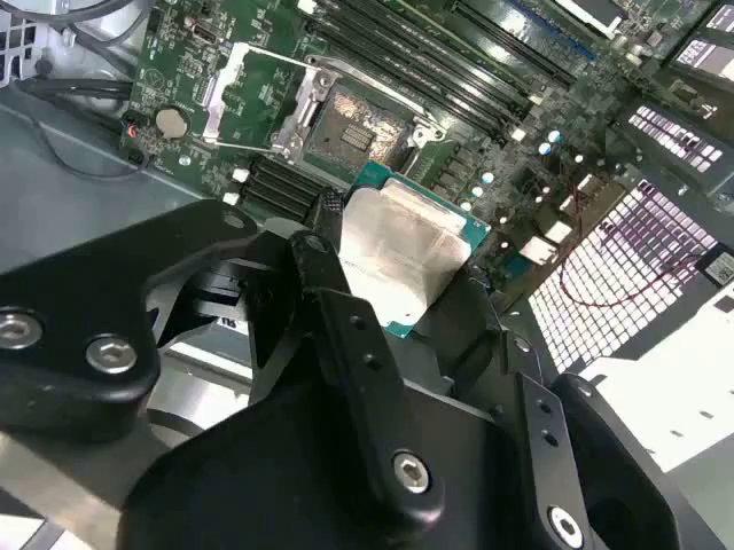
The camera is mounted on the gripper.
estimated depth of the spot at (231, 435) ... 62 mm
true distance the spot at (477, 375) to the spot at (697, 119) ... 201 mm
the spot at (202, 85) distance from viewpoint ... 291 mm
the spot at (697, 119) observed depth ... 223 mm
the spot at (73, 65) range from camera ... 301 mm
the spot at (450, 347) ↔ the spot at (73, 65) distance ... 319 mm
